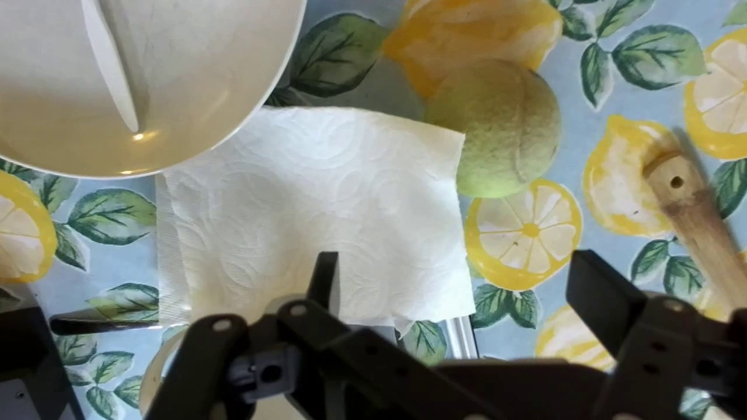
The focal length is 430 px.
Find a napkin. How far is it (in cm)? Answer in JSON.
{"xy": [321, 216], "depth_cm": 26.1}
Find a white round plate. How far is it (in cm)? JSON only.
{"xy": [198, 100], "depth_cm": 22.5}
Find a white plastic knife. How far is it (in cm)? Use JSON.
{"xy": [111, 67], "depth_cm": 22.2}
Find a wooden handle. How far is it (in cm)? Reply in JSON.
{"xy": [700, 222], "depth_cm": 25.9}
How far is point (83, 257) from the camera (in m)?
0.270
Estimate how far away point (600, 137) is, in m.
0.250
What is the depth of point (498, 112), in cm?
18.2
